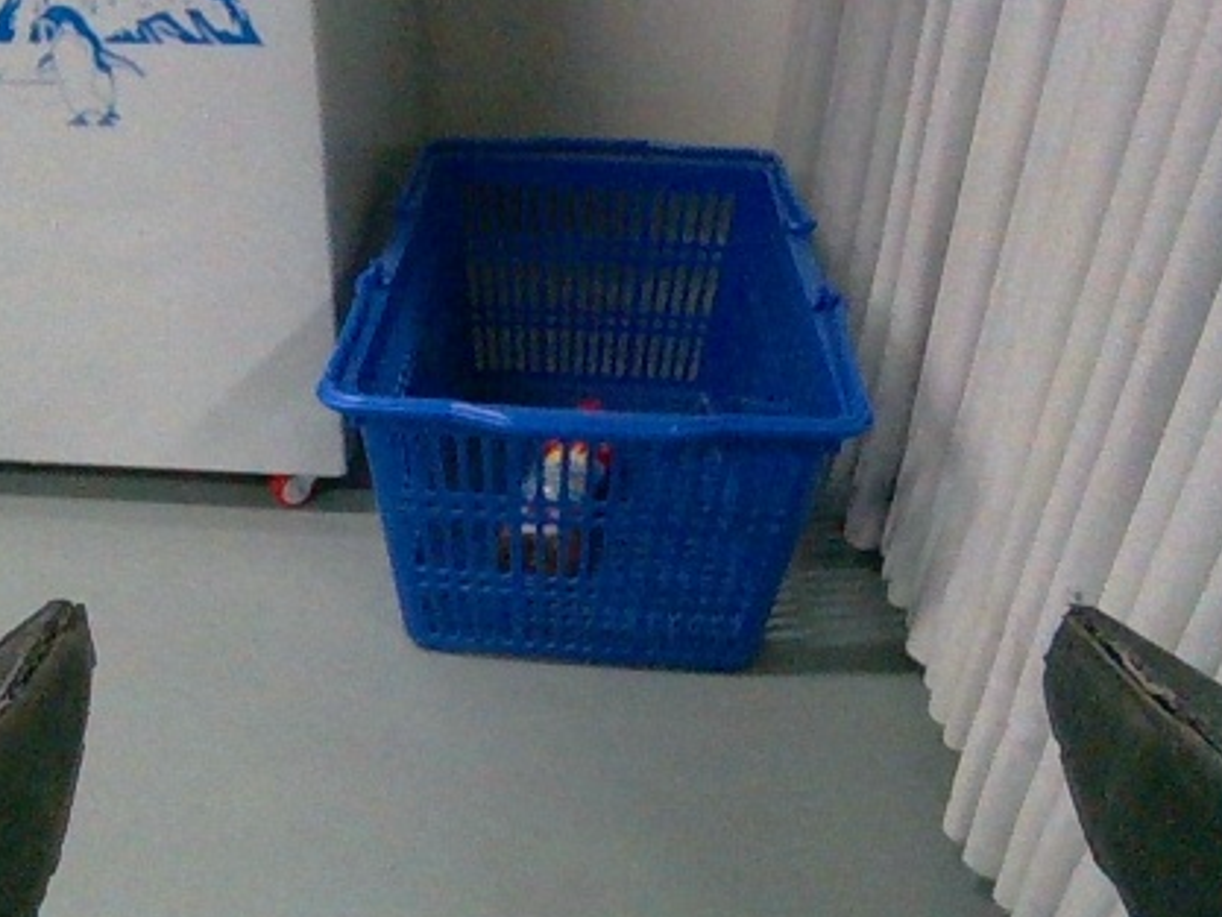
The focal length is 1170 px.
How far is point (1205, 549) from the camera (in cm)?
48.0
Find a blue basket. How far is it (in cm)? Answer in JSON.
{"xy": [596, 373], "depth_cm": 113.5}
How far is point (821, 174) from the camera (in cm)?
104.6
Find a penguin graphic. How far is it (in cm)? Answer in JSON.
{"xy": [83, 62], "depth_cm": 77.1}
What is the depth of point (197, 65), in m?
0.767
